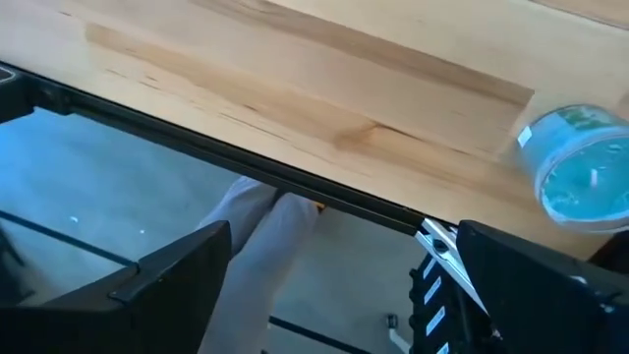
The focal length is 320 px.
How far does the hand have to reach forward to get level with the blue cup (centimetres)? Tell me briefly.
=> Approx. 3.9 cm.
